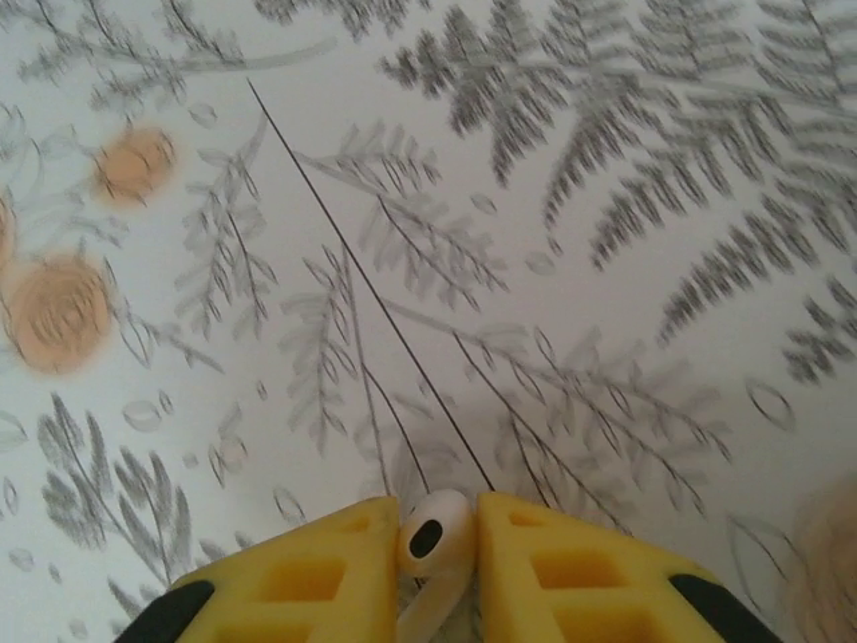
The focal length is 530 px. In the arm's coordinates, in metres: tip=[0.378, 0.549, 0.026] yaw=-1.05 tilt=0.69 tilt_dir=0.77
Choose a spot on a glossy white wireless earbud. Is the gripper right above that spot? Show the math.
Glossy white wireless earbud: at (431, 535)
Going straight down, the gripper lands at: (439, 520)
Error right in the picture ≈ 0.000 m
Error up in the picture ≈ -0.001 m
Picture right, in the arm's axes = (cos(yaw), sin(yaw)) = (cos(-1.05), sin(-1.05)) = (0.498, -0.867)
Picture up, in the arm's axes = (-sin(yaw), cos(yaw)) = (0.867, 0.498)
Move = error right × picture right + error up × picture up = 0.000 × (0.498, -0.867) + (-0.001) × (0.867, 0.498) = (-0.001, 0.000) m
Target = tip + move = (0.378, 0.549) + (-0.001, 0.000) = (0.377, 0.549) m
Length of the move = √((-0.001)² + 0.000²) = 0.001 m
Lined up (within 0.02 m)? 0.001 < 0.02, so yes
